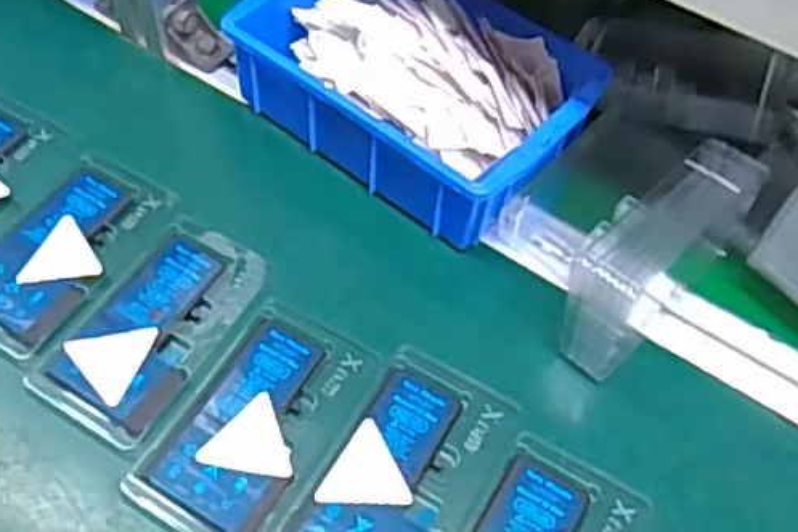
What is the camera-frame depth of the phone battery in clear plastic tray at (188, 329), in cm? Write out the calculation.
Edges: (230, 240), (74, 422)
Real size across the view ≈ 12.8 cm
Size in the image = sqrt((230 - 74)^2 + (422 - 240)^2) = 240 px
Focal length ≈ 920 px
Distance = focal length * real size / size in the image = 920 * 12.8 / 240 = 49.1 cm
